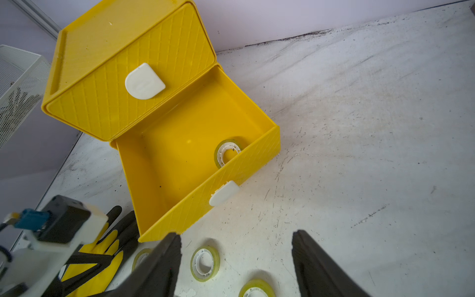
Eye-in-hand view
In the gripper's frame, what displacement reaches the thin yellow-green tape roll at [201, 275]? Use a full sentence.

Measured from the fingertips in the gripper's frame, the thin yellow-green tape roll at [201, 275] lies 5.0 cm to the left, 18.6 cm down and 7.8 cm forward.

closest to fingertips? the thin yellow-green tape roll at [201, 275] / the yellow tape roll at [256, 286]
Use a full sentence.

Of the thin yellow-green tape roll at [201, 275] and the yellow tape roll at [256, 286], the manipulator's fingertips sit nearer to the yellow tape roll.

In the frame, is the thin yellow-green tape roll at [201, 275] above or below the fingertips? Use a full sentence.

The thin yellow-green tape roll at [201, 275] appears below the fingertips in the frame.

